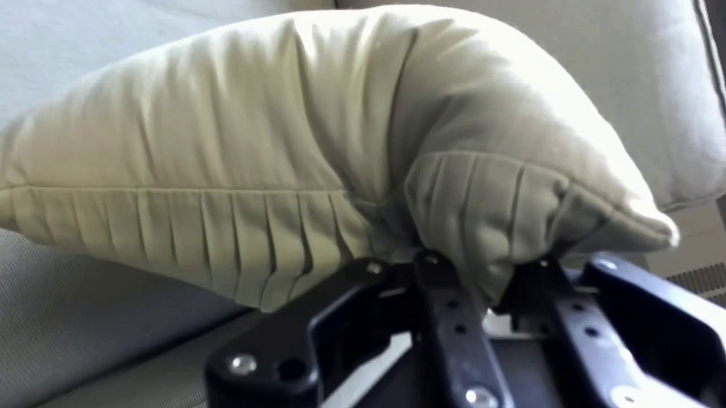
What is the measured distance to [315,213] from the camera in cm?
14.7

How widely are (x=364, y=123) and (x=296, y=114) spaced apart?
0.024m

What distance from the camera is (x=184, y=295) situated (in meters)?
0.343

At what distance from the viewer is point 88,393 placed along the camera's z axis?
0.917 feet

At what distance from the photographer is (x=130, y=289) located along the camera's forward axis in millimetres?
312

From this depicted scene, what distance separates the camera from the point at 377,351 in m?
0.122

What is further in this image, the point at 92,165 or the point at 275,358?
the point at 92,165

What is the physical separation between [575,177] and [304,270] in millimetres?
95

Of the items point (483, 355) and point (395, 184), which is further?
point (395, 184)

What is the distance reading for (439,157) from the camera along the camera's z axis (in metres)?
0.125

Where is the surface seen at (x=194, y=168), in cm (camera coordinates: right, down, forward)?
(-6.0, -1.3, 14.6)

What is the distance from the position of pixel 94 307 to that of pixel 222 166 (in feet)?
0.724

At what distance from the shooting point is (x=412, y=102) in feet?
0.441

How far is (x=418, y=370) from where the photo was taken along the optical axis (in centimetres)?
8.5

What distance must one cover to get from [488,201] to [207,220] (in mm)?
96

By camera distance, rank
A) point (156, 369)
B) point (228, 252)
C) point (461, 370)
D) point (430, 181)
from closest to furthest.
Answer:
point (461, 370)
point (430, 181)
point (228, 252)
point (156, 369)

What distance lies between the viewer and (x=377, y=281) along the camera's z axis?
0.373 feet

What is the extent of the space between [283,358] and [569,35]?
1.979 ft

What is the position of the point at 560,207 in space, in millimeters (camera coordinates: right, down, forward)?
(53, 1, 114)

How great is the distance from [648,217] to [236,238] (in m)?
0.128

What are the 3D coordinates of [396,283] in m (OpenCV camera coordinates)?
(0.009, 0.023, 0.122)

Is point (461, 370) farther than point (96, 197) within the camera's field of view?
No

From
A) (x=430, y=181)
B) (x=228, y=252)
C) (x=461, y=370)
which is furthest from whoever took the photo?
(x=228, y=252)
